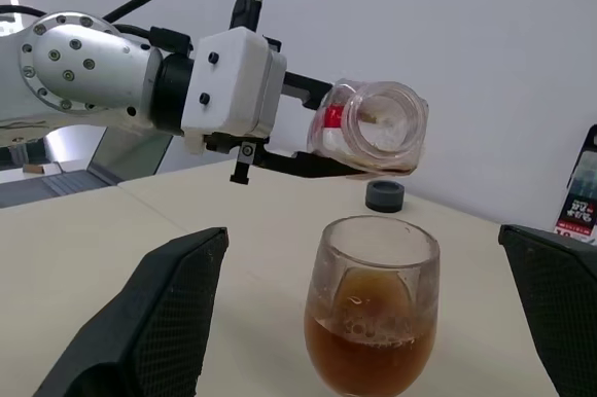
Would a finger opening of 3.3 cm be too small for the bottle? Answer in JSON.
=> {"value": true}
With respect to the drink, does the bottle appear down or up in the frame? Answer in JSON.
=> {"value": "up"}
